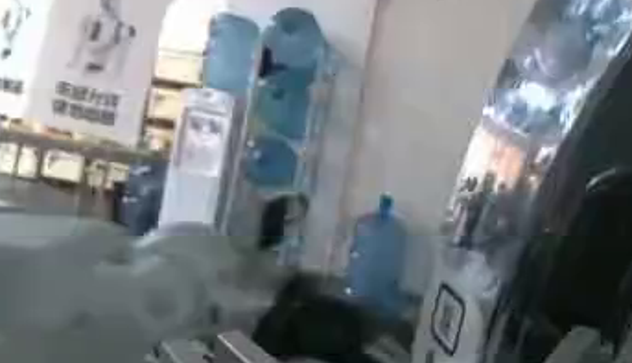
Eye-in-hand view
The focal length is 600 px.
depth of the surface at (x=279, y=152):
3.02 m
depth reading for the surface at (x=356, y=194):
3.31 m
measured depth of the surface at (x=39, y=30):
3.09 m
the surface at (x=249, y=32) → the surface at (x=279, y=152) length:
0.66 m
Distance (the surface at (x=356, y=194), the surface at (x=222, y=87)):
0.91 m
depth of the surface at (x=463, y=24):
3.16 m
